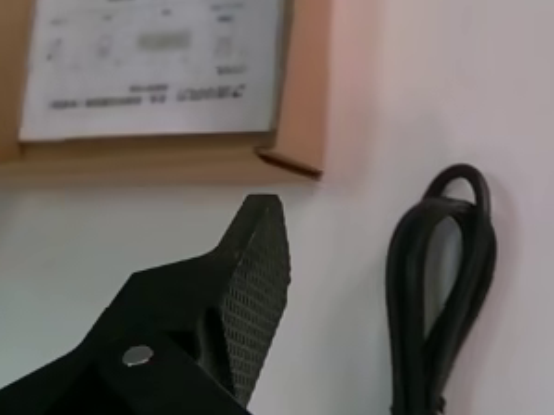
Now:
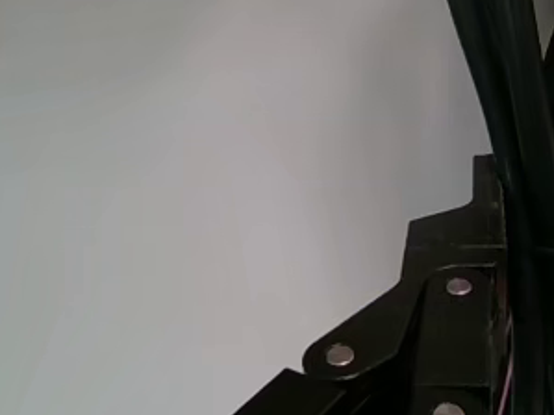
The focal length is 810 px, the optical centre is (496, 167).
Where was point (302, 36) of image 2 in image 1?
hidden
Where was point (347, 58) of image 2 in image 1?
hidden
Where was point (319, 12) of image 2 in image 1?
hidden
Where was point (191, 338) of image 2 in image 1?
out of view
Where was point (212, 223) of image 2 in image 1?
out of view
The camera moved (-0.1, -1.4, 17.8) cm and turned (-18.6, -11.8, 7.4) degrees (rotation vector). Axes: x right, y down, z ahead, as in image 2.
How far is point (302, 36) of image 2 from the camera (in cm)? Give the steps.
Same point in image 1: hidden, so can't triangulate
Estimated depth ≈ 21.6 cm
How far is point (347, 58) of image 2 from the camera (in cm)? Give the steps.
Same point in image 1: hidden, so can't triangulate
Estimated depth ≈ 21.1 cm
